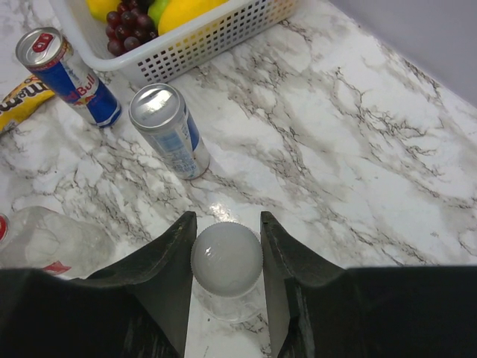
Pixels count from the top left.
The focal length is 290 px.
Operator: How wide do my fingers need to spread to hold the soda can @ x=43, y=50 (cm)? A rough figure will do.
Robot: 5 cm
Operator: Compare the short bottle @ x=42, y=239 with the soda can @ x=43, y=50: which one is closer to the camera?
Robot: The short bottle
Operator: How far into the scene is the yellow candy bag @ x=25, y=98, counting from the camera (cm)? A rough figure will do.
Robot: 42 cm
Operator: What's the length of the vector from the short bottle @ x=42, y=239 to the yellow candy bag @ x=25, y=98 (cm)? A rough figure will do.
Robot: 27 cm
